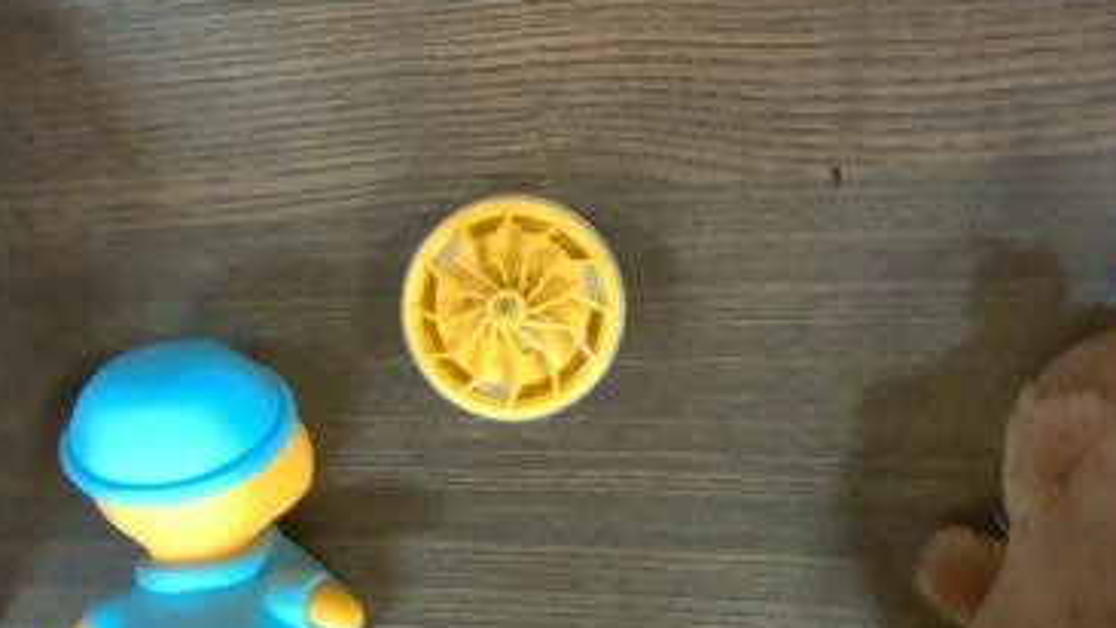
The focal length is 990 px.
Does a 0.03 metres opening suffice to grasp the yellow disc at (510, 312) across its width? nope
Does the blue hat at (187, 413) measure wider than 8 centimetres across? nope
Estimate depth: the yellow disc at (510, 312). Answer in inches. I'd estimate 9.0 inches.
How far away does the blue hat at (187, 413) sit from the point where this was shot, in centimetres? Looks like 21.7 centimetres.
